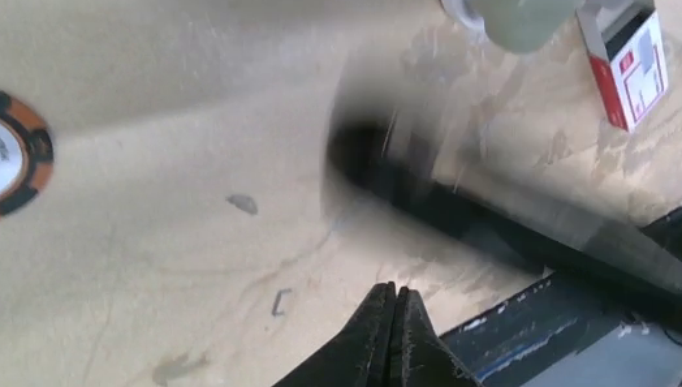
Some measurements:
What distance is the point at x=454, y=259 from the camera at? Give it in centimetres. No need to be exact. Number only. 30
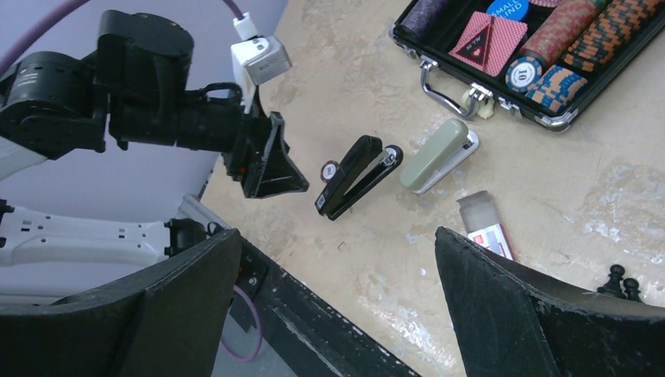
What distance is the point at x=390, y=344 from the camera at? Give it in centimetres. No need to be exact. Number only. 42
